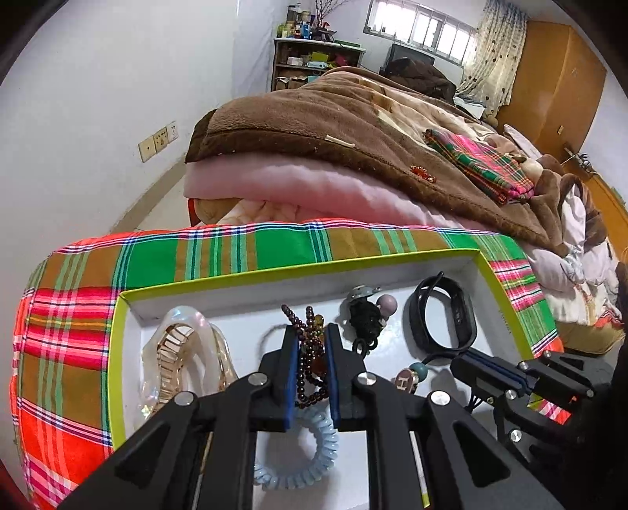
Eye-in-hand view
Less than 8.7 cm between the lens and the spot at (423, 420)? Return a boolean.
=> true
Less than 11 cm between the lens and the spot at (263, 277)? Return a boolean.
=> false
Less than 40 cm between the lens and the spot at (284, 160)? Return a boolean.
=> true
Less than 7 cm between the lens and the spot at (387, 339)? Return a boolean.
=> false
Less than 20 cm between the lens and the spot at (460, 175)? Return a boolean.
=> false
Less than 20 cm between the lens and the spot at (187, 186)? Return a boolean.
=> false
